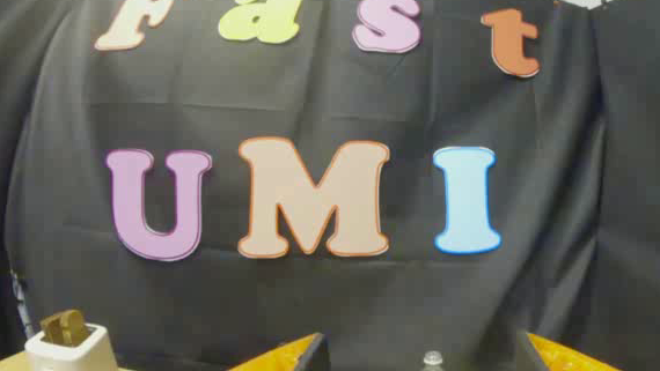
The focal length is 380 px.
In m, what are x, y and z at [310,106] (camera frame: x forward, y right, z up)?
(0.967, -0.056, 0.231)

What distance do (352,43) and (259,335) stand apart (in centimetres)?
92.0

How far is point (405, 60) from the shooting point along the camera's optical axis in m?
1.01

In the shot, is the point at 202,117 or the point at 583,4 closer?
the point at 202,117

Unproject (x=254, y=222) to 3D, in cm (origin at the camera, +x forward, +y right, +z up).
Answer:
(91.4, -18.8, -10.1)

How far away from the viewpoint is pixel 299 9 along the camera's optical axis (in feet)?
3.29

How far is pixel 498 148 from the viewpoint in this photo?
0.95 metres

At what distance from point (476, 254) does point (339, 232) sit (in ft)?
1.16

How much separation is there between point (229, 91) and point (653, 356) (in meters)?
1.34

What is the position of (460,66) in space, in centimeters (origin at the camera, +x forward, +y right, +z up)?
(100.6, 36.1, 40.3)

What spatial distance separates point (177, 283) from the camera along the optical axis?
0.89 metres

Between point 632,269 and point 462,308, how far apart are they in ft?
1.54

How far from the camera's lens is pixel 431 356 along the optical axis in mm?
551

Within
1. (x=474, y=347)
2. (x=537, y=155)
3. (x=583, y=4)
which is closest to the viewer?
(x=474, y=347)

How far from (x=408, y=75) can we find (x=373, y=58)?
11.3 cm

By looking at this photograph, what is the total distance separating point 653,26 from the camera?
0.68 metres

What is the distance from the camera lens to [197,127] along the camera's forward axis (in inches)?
37.00

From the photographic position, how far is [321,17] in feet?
3.29

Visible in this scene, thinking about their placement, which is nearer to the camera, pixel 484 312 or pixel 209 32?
pixel 484 312

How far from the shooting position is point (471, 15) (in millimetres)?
1037

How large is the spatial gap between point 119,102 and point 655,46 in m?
1.50

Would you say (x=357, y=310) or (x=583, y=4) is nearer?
(x=357, y=310)

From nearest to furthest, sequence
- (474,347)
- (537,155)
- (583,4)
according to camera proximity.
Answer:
(474,347) < (537,155) < (583,4)
